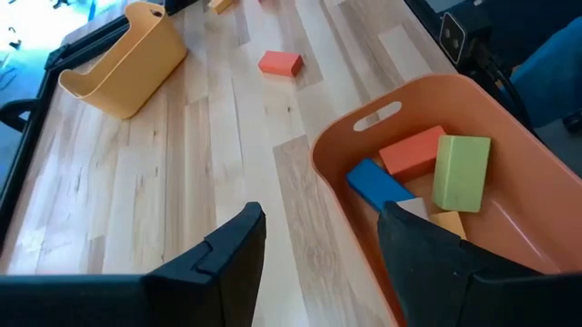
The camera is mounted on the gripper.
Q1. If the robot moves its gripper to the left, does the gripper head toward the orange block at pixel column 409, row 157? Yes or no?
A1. no

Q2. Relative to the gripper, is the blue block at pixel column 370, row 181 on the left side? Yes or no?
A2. no

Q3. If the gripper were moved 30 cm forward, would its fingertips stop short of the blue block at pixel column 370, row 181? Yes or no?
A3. no

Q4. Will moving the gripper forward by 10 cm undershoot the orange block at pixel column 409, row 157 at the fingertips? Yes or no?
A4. yes

